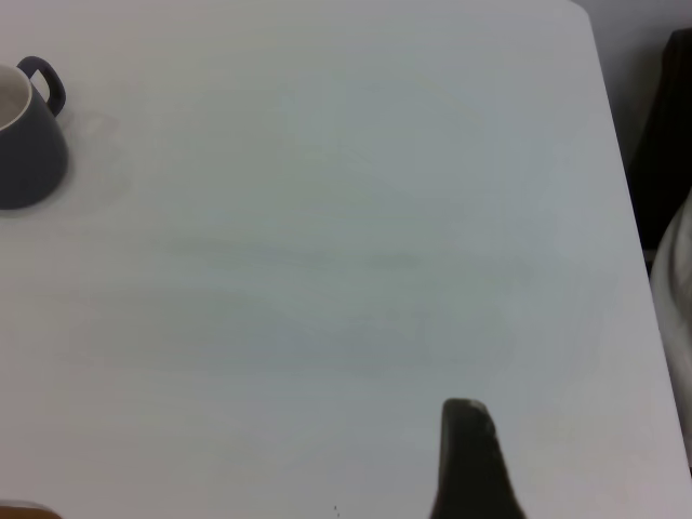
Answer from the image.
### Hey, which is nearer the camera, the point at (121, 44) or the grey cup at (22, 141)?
grey cup at (22, 141)

